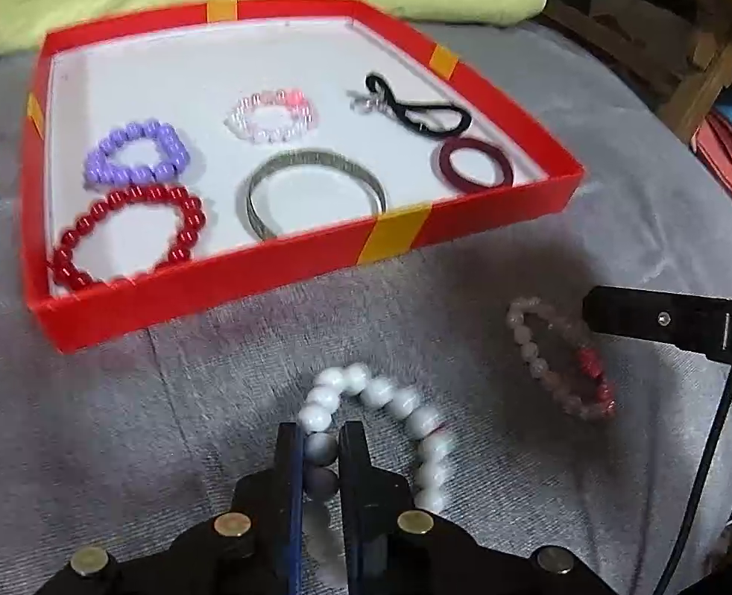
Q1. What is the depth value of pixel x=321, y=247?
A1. 0.165 m.

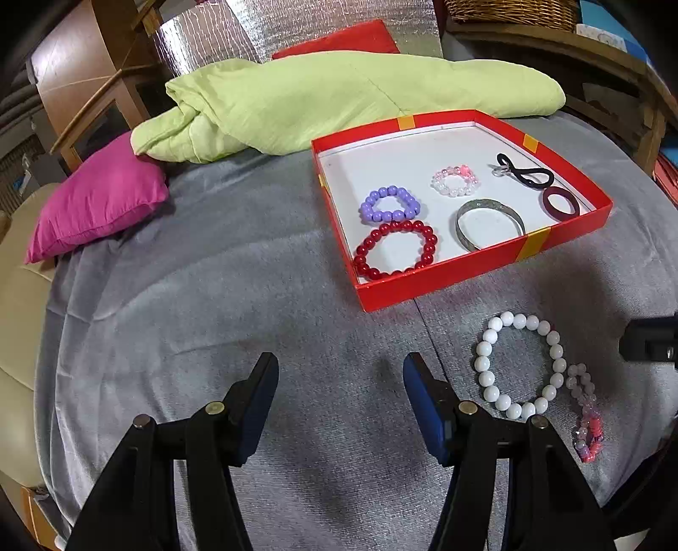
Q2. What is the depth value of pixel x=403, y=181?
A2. 0.246 m.

